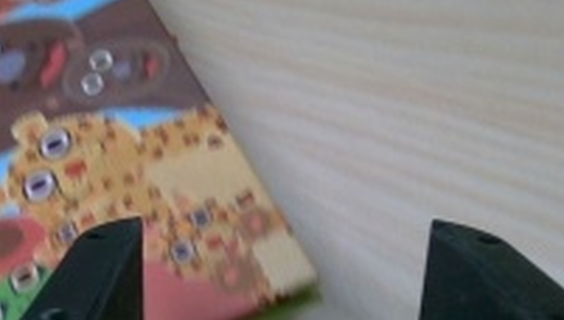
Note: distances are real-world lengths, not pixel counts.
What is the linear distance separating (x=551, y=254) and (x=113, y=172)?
107 mm

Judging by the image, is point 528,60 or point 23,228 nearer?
point 23,228

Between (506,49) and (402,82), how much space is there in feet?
0.108

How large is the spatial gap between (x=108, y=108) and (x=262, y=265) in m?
0.067

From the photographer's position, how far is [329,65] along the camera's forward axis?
201mm

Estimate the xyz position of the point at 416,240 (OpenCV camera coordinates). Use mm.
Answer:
(33, 20, 154)

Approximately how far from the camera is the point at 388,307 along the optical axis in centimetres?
14.3

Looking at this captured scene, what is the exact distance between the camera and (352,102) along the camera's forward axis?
18.9 cm

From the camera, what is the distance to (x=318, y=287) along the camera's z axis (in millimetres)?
142

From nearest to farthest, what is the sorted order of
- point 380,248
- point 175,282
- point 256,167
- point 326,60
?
point 175,282
point 380,248
point 256,167
point 326,60

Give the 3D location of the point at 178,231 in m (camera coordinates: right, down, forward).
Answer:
(-0.023, 0.016, 0.132)

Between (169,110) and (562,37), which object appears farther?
(562,37)

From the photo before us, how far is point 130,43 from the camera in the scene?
0.183 metres

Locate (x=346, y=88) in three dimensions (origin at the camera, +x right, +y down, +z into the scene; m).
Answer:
(0.019, -0.022, 0.193)

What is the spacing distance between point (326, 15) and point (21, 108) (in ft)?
0.352

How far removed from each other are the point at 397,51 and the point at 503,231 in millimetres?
72

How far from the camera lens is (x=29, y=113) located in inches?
6.57

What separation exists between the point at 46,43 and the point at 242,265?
0.103 m

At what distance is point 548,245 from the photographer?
0.150m

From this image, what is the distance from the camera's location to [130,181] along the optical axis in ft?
0.481

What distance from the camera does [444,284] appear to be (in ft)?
0.305

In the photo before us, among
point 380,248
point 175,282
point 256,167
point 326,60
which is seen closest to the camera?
point 175,282
